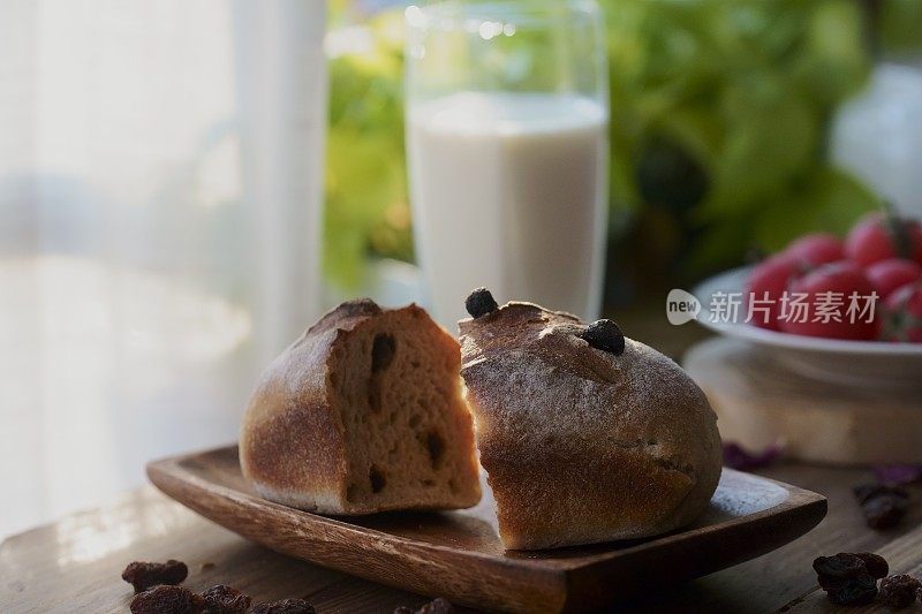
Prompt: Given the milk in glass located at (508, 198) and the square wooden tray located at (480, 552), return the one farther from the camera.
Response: milk in glass

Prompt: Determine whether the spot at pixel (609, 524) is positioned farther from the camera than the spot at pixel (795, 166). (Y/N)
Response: N

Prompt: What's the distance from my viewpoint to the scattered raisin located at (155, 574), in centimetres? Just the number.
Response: 64

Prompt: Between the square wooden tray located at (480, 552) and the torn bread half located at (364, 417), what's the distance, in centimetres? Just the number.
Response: 8

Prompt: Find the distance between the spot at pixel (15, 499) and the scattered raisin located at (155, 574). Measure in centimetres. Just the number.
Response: 23

